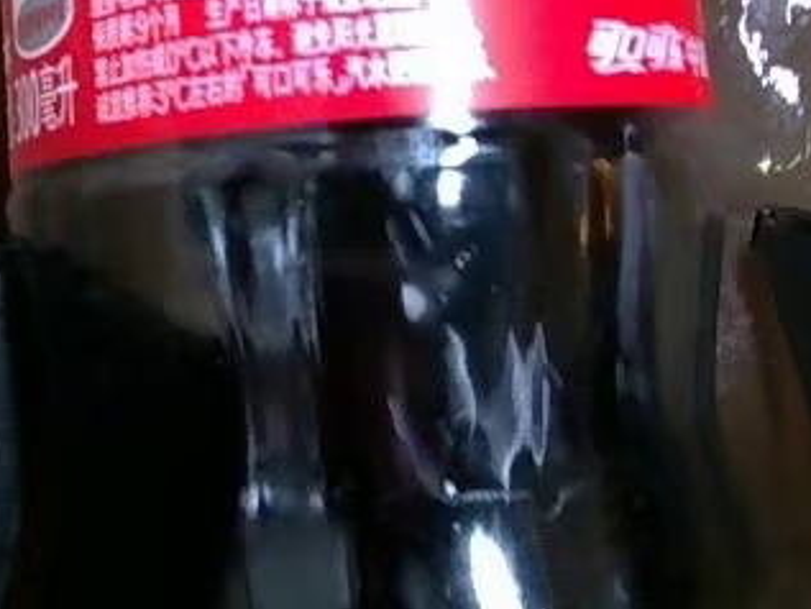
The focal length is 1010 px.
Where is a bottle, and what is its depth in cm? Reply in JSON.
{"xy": [354, 29], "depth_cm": 7.3}
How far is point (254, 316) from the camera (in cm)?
7.1
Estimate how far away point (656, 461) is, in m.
0.082
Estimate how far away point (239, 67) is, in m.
0.073
